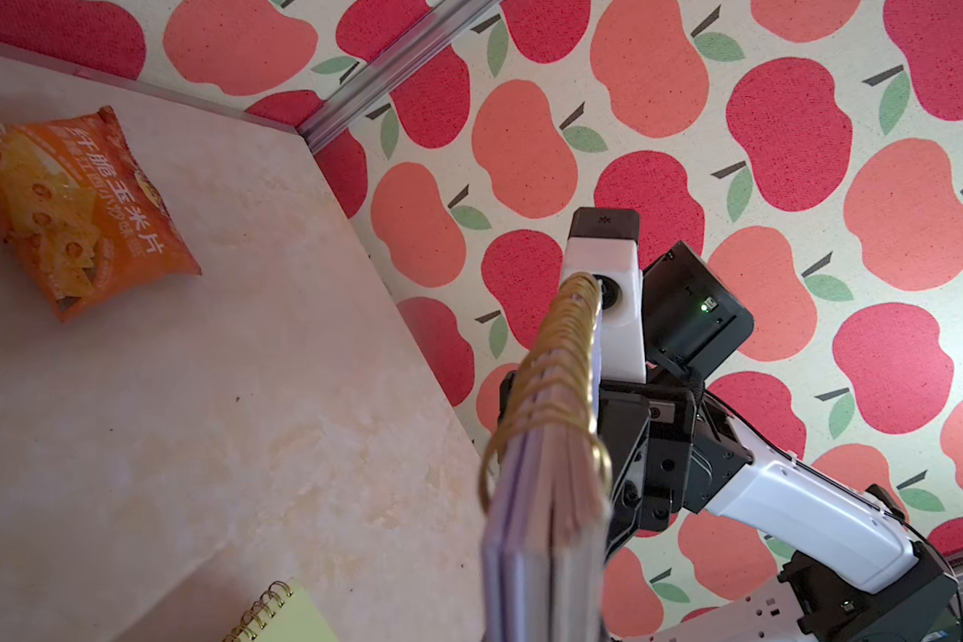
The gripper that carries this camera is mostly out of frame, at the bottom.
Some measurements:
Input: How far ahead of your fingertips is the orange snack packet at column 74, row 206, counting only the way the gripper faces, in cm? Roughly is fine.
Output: 27 cm
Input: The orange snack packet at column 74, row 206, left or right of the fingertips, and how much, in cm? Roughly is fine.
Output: left: 30 cm
